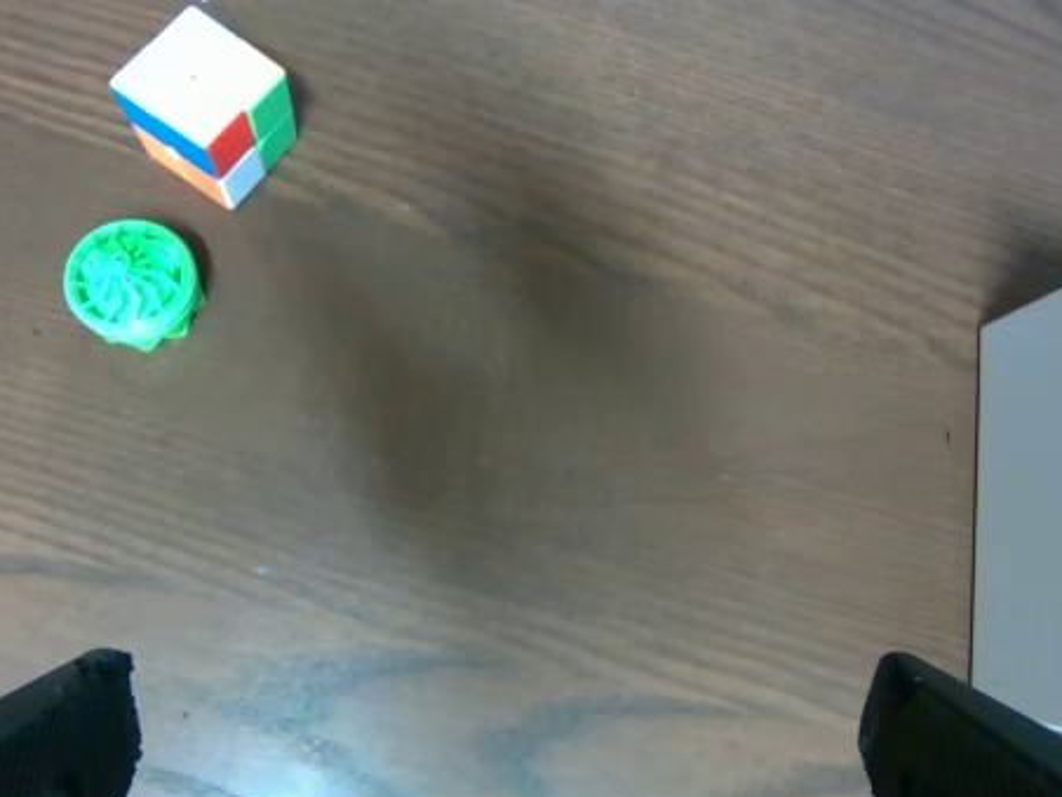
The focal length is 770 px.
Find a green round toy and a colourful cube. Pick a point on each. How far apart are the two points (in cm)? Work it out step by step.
Green round toy: at (132, 285), depth ≈ 31.0 cm
Colourful cube: at (198, 85), depth ≈ 30.7 cm
Offset across the image ≈ 8.5 cm
Depth offset = 31.0 - 30.7 = 0.3 cm
Total distance = √(offset across the image² + depth offset²) = √(8.5² + 0.3²) = 8.5 cm
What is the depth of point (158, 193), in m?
0.349
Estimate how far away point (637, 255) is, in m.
0.369
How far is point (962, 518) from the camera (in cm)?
35.7
